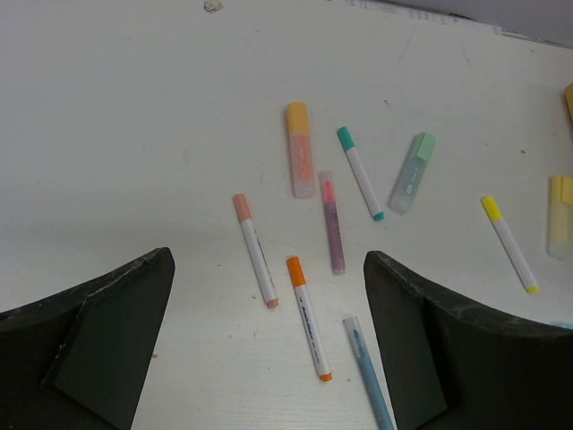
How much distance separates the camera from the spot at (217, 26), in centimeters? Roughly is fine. About 46 cm from the camera.
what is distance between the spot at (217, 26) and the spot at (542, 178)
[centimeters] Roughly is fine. About 48 cm.
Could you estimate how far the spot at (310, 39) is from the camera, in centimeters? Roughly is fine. Around 48 cm.
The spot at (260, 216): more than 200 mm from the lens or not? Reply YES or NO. YES
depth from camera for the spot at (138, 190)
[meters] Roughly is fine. Roughly 0.36 m from the viewpoint.
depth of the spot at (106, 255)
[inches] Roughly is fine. I'd say 13 in.
